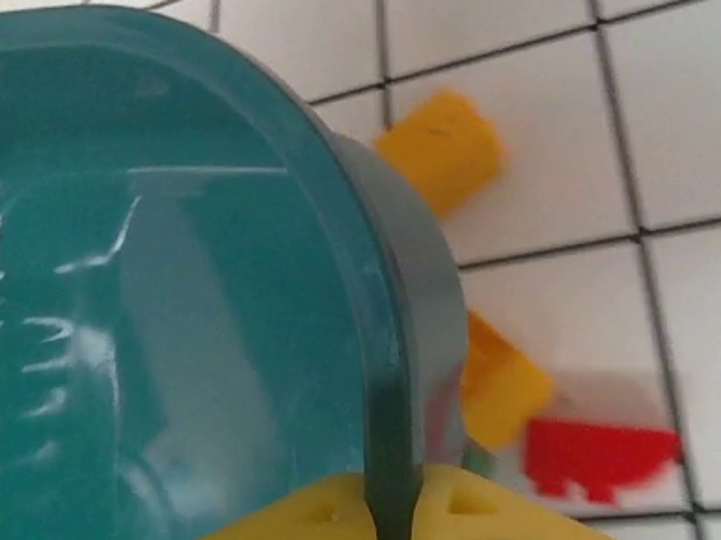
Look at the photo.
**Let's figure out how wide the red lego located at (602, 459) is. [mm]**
About 26 mm, judging by the image.

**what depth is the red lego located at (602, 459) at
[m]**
Its depth is about 0.246 m.

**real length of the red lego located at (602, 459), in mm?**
Roughly 45 mm at its longest.

